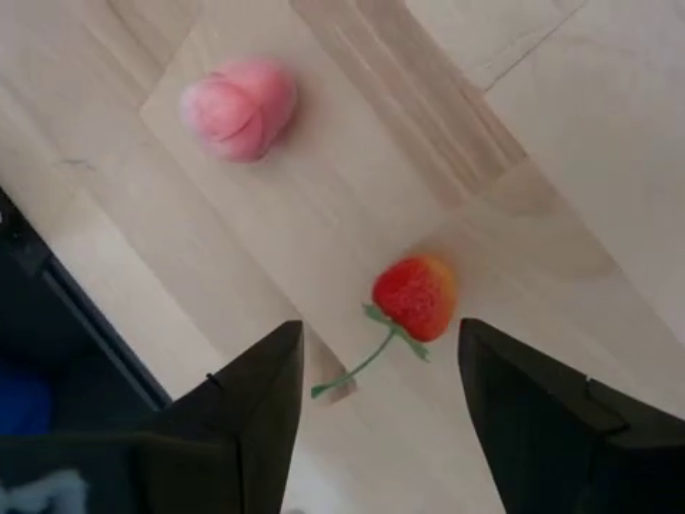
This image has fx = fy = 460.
Distance of the small red strawberry located at (415, 297) from the lens in m? No need to be exact. Just the number.
Answer:
0.14
Distance of the spot at (132, 109) from the lens in m? No need to be exact. Just the number.
Answer:
0.17
Distance of the spot at (378, 493) from the lens in m? No need to be exact. Just the number.
Answer:
0.18
Distance of the spot at (371, 449) from the lens in m? No need to be exact. Just the number.
Answer:
0.18
Distance of the spot at (554, 426) from the lens in m? No need to be exact. Just the number.
Answer:
0.07
Distance of the pink fruit located at (239, 110) from the lens in m? No need to be exact. Just the number.
Answer:
0.13
